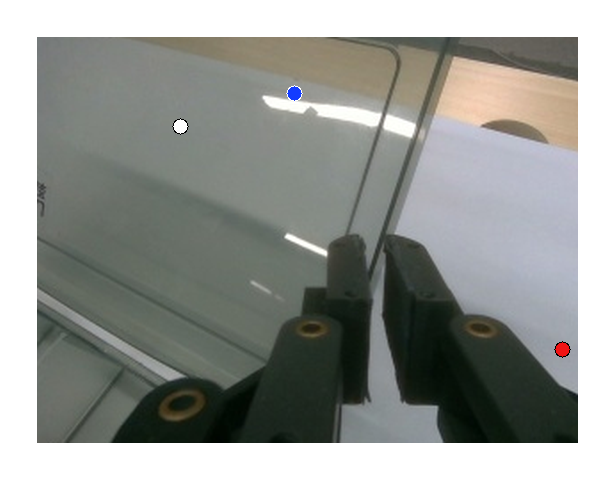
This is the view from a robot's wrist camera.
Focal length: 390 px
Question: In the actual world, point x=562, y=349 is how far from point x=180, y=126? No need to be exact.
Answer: About 26 cm.

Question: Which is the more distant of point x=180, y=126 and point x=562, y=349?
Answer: Point x=180, y=126.

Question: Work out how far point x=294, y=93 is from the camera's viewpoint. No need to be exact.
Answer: About 27 cm.

